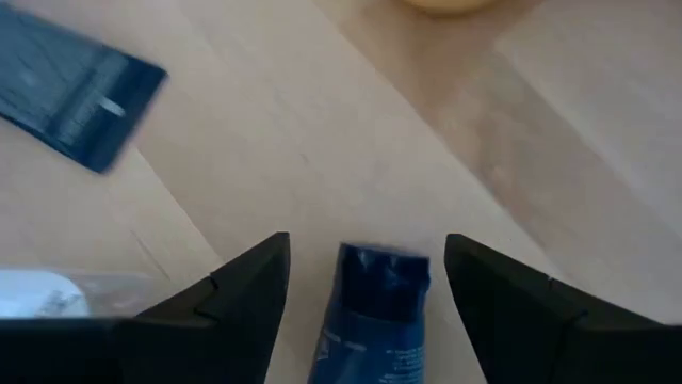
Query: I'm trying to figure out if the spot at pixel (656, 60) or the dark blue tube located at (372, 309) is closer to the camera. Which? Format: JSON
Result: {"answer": "dark blue tube located at (372, 309)"}
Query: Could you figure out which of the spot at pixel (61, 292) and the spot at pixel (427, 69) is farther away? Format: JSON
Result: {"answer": "spot at pixel (427, 69)"}
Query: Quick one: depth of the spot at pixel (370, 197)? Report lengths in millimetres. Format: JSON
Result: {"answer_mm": 129}
